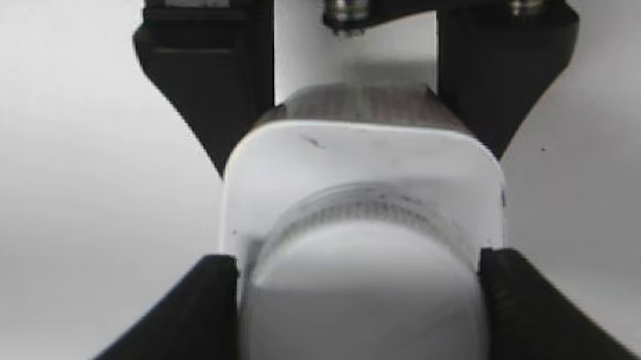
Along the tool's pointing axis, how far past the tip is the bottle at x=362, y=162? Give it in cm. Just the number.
1.7

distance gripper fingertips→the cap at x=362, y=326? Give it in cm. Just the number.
1.8

